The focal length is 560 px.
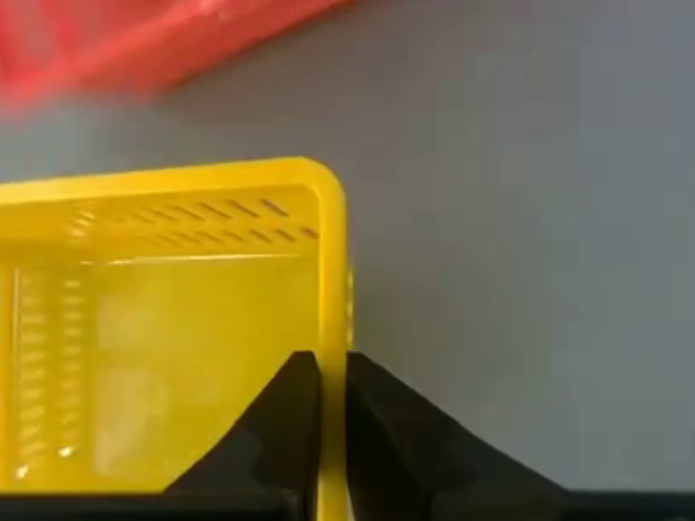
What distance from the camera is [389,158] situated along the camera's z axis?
17.9 centimetres

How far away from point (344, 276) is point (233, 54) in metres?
0.119

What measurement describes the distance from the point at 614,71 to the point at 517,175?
0.122 feet

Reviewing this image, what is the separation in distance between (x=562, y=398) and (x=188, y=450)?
11.7 centimetres

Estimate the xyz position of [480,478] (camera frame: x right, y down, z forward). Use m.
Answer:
(0.014, 0.024, 0.062)

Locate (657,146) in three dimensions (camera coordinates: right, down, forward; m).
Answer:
(0.085, -0.031, 0.167)

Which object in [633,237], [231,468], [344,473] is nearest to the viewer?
[231,468]

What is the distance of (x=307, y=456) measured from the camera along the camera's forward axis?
65 millimetres

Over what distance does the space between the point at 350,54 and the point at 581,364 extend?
0.117m

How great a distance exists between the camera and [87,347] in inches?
7.01

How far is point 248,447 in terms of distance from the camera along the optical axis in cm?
6.5

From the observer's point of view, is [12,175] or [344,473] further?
[12,175]

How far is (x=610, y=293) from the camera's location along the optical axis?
0.172 metres

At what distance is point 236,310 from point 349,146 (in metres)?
0.063

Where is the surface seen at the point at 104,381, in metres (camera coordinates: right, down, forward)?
(-0.081, 0.041, 0.179)

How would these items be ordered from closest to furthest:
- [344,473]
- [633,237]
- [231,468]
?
[231,468] → [344,473] → [633,237]

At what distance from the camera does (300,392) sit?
0.274 feet

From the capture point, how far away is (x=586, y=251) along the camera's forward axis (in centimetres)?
17.2

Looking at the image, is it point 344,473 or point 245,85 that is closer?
point 344,473

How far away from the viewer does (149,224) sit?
0.128m

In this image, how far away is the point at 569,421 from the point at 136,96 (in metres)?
0.177

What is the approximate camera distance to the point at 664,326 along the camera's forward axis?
0.170 metres
